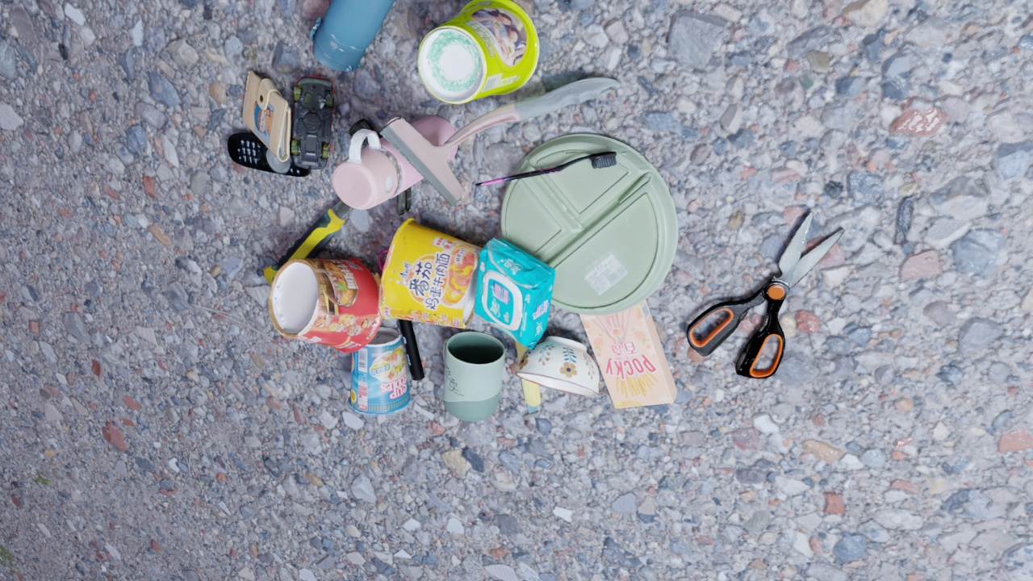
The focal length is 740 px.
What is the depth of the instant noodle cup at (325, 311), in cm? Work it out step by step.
Endpoints: (267, 305), (379, 305)
True size ≈ 15.6 cm
Size in the image = 379 − 267 = 112 px
Distance = focal length × true size ÷ size in the image = 740 × 15.6 ÷ 112 = 103.1 cm
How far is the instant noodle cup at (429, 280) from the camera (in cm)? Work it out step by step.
Endpoints: (412, 218), (399, 319)
True size ≈ 13.3 cm
Size in the image = √((412 − 399)² + (319 − 218)²) = 102 px
Distance = focal length × true size ÷ size in the image = 740 × 13.3 ÷ 102 = 96.5 cm
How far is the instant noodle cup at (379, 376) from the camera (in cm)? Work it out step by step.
Endpoints: (380, 326), (380, 414)
True size ≈ 13.2 cm
Size in the image = 414 − 326 = 88 px
Distance = focal length × true size ÷ size in the image = 740 × 13.2 ÷ 88 = 111.0 cm
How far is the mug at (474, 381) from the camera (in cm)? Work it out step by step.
Endpoints: (474, 331), (474, 421)
True size ≈ 12.9 cm
Size in the image = 421 − 331 = 90 px
Distance = focal length × true size ÷ size in the image = 740 × 12.9 ÷ 90 = 106.1 cm
